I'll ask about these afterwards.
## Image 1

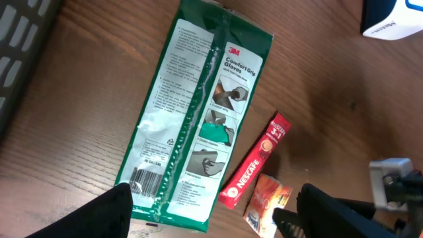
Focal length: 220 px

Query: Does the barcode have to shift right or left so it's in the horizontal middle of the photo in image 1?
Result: right
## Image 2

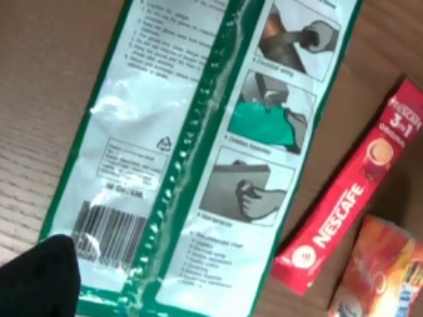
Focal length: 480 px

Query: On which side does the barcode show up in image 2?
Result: left
